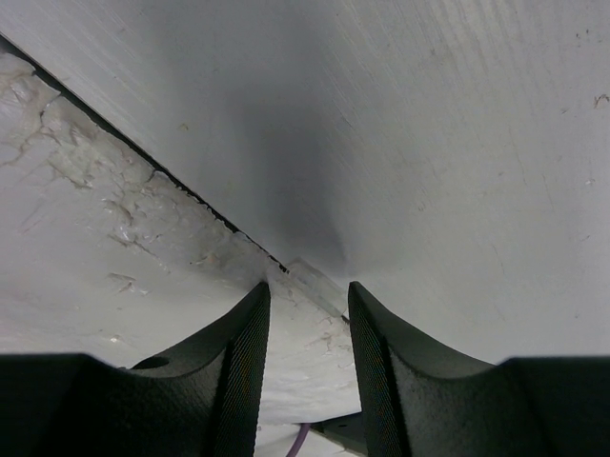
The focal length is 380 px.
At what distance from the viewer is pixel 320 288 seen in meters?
0.158

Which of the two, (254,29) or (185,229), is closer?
(254,29)

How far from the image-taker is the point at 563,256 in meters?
0.154

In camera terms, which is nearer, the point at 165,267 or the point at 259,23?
the point at 259,23

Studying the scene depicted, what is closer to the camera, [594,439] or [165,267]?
[594,439]

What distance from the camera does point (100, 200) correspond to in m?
0.111

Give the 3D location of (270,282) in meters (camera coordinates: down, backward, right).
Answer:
(0.019, -0.149, -0.017)

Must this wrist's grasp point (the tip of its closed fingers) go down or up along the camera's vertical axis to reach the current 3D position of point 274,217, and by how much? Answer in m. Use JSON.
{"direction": "up", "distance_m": 0.024}

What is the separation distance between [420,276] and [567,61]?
0.301 ft

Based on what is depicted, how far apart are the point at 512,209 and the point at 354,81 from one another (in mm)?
77

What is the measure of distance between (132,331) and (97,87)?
11.5 cm

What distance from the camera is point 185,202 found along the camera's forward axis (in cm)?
11.6

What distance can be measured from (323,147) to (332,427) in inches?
12.01

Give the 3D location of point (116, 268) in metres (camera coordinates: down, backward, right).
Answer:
(0.012, -0.134, -0.071)

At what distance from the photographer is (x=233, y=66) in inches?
3.49

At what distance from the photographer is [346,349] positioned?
19.7 centimetres

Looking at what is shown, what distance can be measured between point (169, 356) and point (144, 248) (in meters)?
0.061

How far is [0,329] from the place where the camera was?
160mm

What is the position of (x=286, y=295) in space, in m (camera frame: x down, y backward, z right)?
(0.026, -0.156, -0.011)

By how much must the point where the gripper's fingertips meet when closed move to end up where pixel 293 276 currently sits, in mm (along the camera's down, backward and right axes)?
(-1, -1, -6)

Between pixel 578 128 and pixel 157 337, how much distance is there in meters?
0.181

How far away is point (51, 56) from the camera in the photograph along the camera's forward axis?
85 mm

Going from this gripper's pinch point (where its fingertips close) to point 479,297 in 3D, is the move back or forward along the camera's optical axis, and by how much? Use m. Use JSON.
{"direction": "forward", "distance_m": 0.025}

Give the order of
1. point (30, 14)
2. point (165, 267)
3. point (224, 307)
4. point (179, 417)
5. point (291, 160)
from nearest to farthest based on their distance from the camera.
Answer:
point (179, 417) < point (30, 14) < point (291, 160) < point (165, 267) < point (224, 307)

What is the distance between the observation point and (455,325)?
0.635ft

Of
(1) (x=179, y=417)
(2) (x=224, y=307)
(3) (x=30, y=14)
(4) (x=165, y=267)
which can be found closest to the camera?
(1) (x=179, y=417)

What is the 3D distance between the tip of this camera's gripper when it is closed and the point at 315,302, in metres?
0.018
